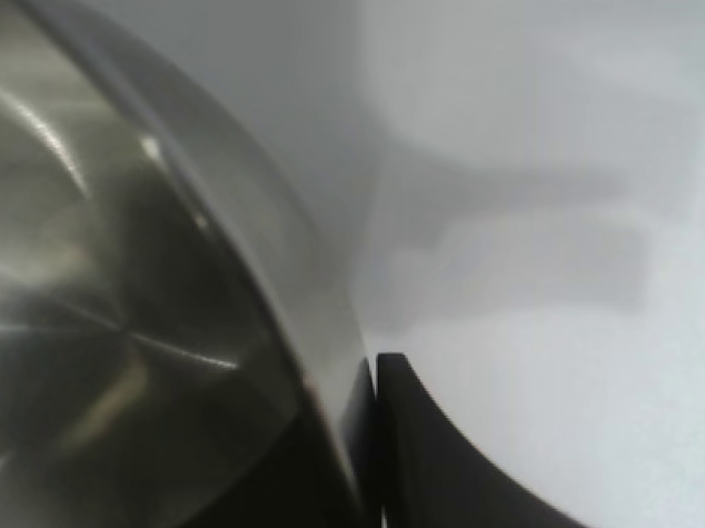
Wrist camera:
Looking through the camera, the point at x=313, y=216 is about 17.4 centimeters away.
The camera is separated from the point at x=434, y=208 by 16.5 centimeters.
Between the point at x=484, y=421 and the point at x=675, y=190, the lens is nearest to the point at x=675, y=190.
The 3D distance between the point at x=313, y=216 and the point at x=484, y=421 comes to 8.0 centimeters.
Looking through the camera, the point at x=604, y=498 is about 16.7 centimeters away.
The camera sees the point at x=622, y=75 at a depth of 14.8 centimeters.
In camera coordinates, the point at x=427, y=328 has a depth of 17.1 centimeters.
